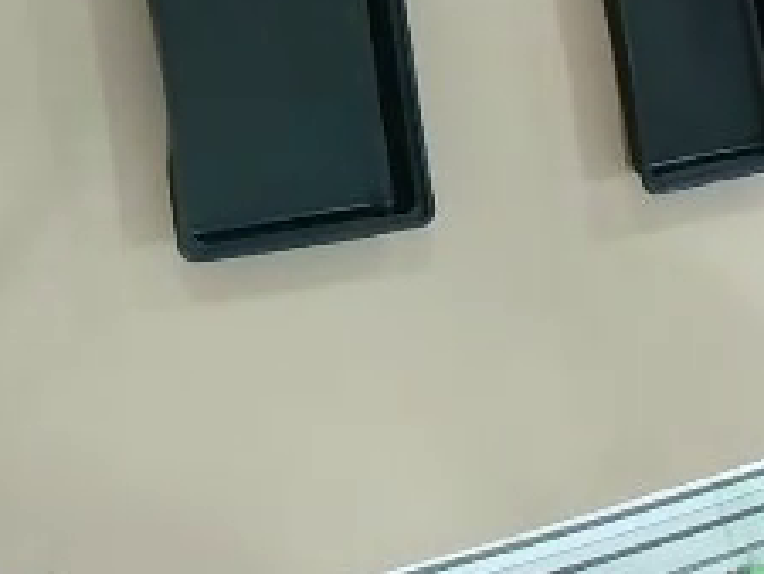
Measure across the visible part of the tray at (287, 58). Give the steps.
True size ≈ 12.9 cm
Edges: (165, 75), (408, 43)
Size in the image = √((408 - 165)² + (75 - 43)²) = 245 px
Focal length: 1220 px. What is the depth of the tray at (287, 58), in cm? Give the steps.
Distance = focal length · true size / size in the image = 1220 · 12.9 / 245 = 64.2 cm
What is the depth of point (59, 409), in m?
0.599
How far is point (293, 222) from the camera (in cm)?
63.0
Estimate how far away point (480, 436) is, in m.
0.688
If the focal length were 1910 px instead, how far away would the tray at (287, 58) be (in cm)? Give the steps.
Distance = focal length · true size / size in the image = 1910 · 12.9 / 245 = 100.6 cm
